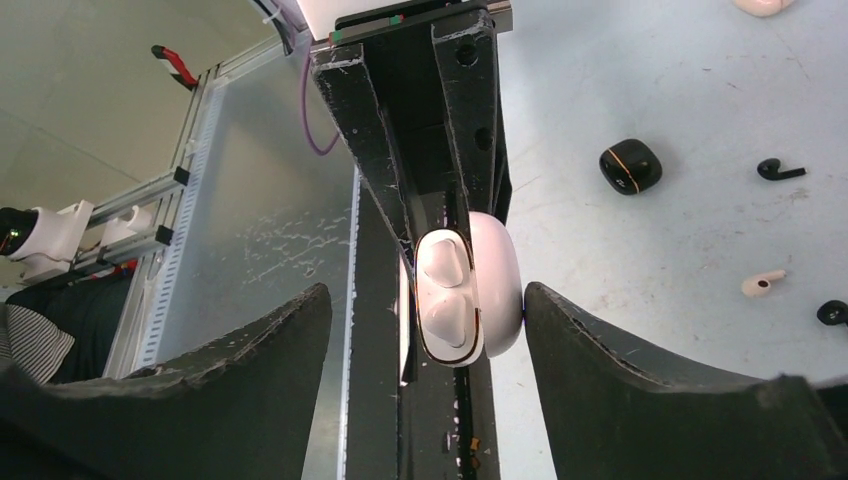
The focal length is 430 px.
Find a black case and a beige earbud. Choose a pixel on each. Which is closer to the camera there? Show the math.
Black case: pixel (631, 165), depth ≈ 38.2 cm
Beige earbud: pixel (763, 282), depth ≈ 31.5 cm
Compare the depths: 31.5 < 38.2
Closer to the camera: beige earbud
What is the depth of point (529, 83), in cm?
50.8
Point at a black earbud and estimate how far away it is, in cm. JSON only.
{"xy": [769, 170], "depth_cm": 34.3}
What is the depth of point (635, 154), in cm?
38.5
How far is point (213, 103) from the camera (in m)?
0.868
